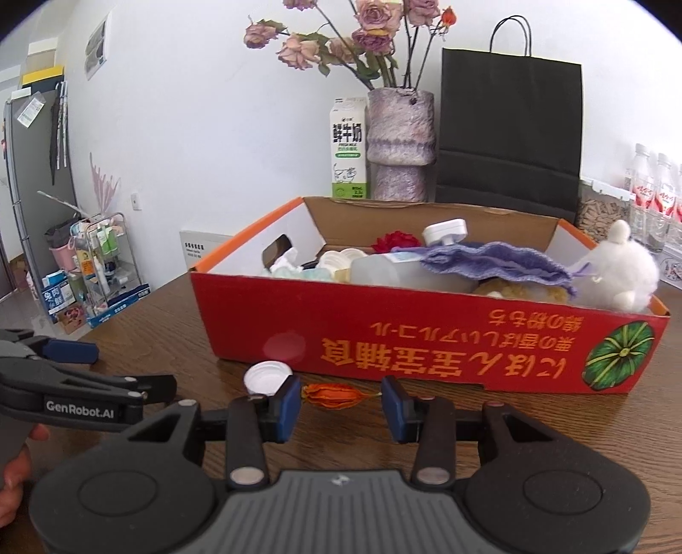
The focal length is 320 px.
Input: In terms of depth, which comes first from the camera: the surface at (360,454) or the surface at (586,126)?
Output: The surface at (360,454).
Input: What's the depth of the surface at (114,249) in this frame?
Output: 1235 millimeters.
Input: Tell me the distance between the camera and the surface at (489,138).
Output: 433 millimeters.
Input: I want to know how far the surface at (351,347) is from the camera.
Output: 185 millimeters.
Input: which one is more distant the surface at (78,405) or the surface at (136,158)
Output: The surface at (136,158).
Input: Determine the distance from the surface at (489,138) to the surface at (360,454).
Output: 513 millimeters.
